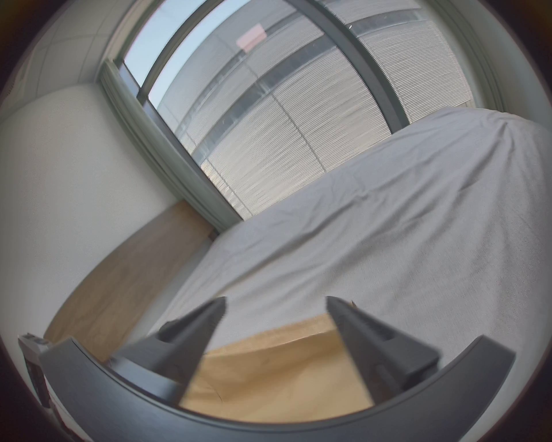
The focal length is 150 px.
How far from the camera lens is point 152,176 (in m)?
1.088

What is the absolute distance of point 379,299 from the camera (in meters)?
0.172

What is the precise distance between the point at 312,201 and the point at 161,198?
1253 millimetres

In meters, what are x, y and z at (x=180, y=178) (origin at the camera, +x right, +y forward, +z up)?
(-0.769, 1.060, 0.347)

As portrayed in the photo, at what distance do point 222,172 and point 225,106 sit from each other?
0.517 meters

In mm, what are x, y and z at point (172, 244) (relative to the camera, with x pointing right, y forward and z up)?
(-757, 961, -171)

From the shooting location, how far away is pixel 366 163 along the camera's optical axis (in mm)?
551

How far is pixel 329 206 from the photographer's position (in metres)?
0.482

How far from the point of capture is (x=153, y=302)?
2.274 ft

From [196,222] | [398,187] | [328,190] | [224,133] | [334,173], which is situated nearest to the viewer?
[398,187]

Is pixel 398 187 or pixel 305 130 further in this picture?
pixel 305 130

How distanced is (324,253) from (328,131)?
0.858 m

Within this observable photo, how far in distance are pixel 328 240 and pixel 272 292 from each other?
0.600 ft

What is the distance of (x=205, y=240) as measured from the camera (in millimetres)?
1247

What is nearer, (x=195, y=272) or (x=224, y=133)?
(x=195, y=272)

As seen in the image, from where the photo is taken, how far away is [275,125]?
89.7cm

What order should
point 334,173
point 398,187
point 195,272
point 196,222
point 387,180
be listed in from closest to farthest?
point 398,187
point 387,180
point 334,173
point 195,272
point 196,222

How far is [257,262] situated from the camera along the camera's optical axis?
477 mm

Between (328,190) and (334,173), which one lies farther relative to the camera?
(334,173)

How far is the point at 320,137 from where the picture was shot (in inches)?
34.42

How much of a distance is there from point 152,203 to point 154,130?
1.978 feet

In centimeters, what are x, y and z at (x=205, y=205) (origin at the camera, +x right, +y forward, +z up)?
(-58.7, 117.0, 13.2)

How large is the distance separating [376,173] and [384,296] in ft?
1.387
